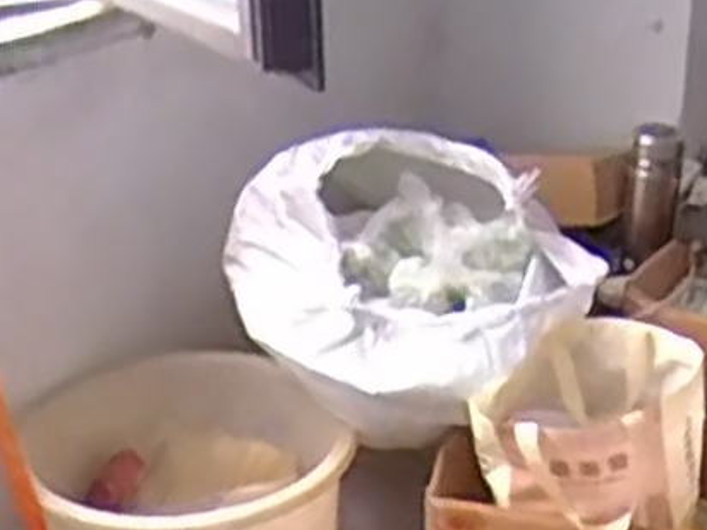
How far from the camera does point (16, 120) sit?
162.3 cm

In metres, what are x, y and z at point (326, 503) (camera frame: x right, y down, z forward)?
(-0.032, 0.284, 1.569)

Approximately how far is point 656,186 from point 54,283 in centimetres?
80.7

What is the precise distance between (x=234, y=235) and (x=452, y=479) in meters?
0.438

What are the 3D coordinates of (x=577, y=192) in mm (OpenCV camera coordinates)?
(322, -105, 1881)

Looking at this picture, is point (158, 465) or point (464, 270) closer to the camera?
point (464, 270)

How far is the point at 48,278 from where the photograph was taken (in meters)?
1.756

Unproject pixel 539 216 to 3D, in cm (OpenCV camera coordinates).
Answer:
(22.5, -5.9, 158.3)

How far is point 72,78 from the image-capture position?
1674 millimetres

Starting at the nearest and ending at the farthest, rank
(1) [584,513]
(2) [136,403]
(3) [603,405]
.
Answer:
(1) [584,513], (3) [603,405], (2) [136,403]

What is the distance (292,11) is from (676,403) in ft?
1.888

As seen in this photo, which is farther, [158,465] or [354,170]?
[158,465]

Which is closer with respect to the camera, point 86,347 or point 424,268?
point 424,268

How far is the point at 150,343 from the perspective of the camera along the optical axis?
190.8cm

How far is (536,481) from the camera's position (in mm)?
1400

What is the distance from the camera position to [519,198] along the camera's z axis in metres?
1.558

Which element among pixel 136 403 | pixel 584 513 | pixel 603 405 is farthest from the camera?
pixel 136 403

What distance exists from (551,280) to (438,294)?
139 mm

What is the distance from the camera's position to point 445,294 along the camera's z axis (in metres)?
1.588

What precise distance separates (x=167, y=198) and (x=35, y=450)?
388 millimetres

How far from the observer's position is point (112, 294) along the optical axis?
1856 millimetres

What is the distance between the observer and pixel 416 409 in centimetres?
151.3

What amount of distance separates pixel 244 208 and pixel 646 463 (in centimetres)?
61.7
